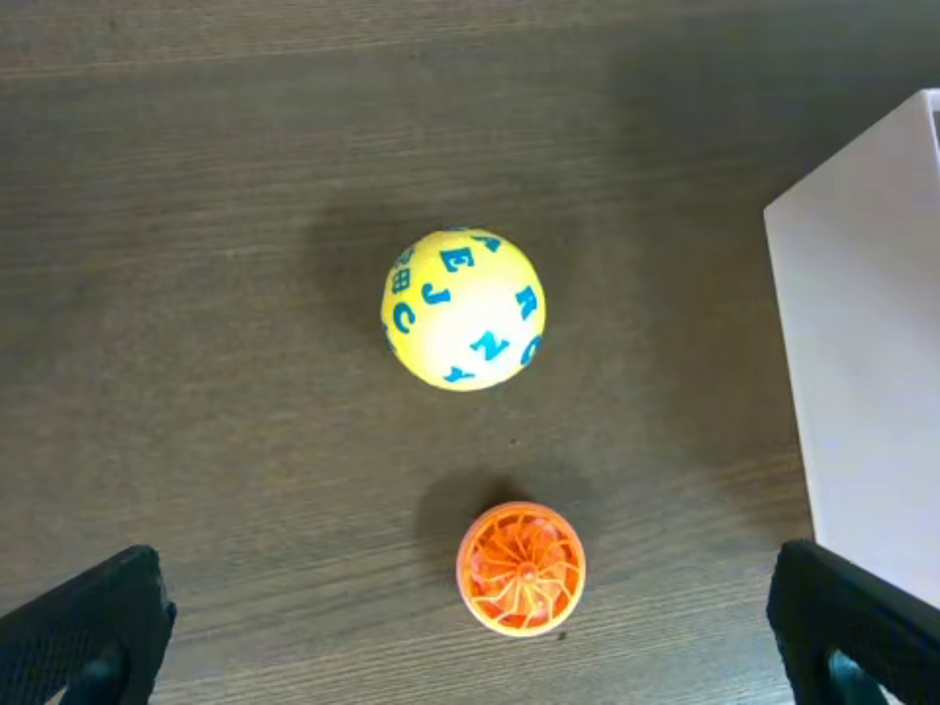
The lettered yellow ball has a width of 6 centimeters.
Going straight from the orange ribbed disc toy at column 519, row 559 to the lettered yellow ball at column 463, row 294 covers 11 centimeters.
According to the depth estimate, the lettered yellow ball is 23 centimeters from the camera.
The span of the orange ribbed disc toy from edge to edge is 5 centimeters.
